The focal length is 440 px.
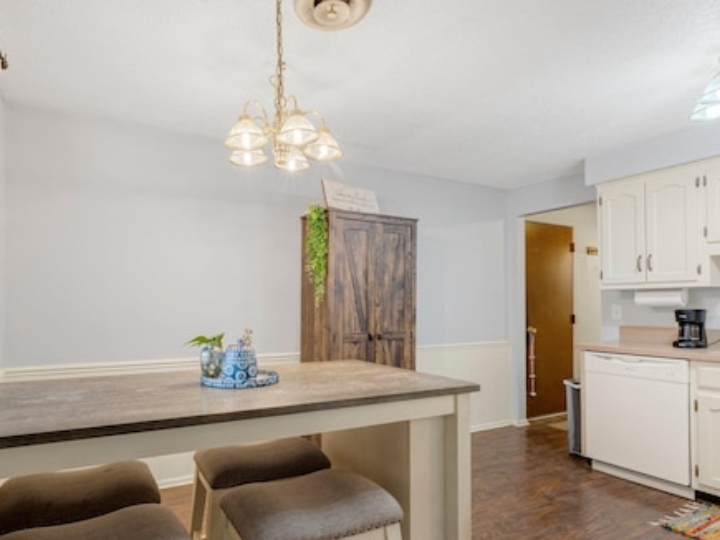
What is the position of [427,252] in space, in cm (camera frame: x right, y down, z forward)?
(61, -15, 428)

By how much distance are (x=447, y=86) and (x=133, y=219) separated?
2.14m

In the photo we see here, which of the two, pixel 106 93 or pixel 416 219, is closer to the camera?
pixel 106 93

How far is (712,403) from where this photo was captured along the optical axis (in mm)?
2934

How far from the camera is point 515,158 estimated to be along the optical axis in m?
3.89

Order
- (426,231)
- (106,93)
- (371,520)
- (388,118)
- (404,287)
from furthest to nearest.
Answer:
(426,231), (404,287), (388,118), (106,93), (371,520)

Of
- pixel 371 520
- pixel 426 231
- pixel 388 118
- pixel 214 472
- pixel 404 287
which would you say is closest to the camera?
pixel 371 520

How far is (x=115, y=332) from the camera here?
274cm

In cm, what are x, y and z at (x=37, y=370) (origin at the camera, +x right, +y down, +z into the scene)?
(-199, 62, 246)

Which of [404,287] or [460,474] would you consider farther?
[404,287]

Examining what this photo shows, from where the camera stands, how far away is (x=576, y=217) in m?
5.51

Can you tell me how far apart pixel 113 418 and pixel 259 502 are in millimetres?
487

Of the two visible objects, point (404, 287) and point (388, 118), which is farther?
point (404, 287)

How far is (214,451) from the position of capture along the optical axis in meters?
1.61

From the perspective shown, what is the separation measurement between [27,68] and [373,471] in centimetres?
259

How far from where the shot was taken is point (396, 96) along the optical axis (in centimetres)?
271

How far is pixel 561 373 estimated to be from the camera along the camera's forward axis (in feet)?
17.4

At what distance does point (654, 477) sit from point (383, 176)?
9.84 ft

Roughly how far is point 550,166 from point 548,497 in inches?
106

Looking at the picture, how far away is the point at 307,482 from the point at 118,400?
2.16 ft

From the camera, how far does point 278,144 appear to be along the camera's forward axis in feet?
5.99

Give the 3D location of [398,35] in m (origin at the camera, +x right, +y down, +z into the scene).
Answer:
(0.15, -1.04, 2.08)

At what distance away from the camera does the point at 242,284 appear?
3.23 m
